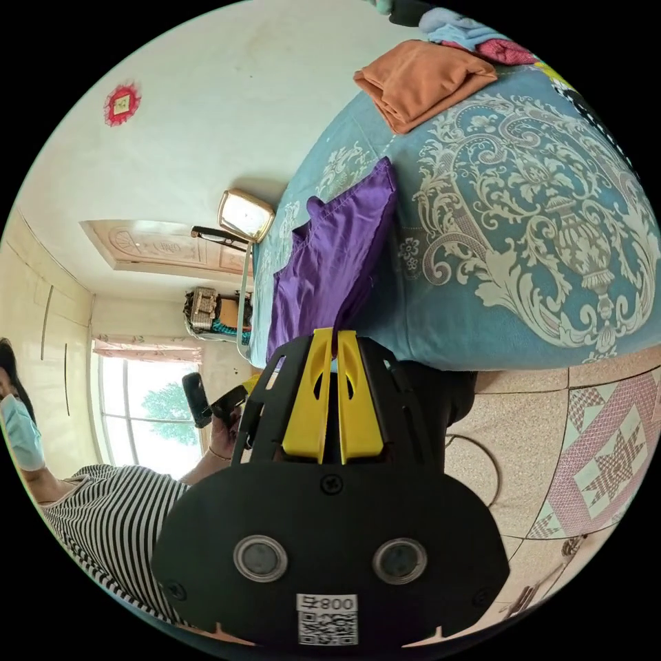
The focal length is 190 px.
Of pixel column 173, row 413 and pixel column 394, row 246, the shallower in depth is pixel column 394, row 246.
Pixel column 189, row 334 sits 2.85 metres from the camera.
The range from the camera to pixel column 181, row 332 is 2.79 metres.
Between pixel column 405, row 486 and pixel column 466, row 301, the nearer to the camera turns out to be pixel column 405, row 486.
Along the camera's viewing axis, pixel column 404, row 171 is 0.29 metres out.
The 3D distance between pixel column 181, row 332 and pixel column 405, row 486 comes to 3.85 metres.
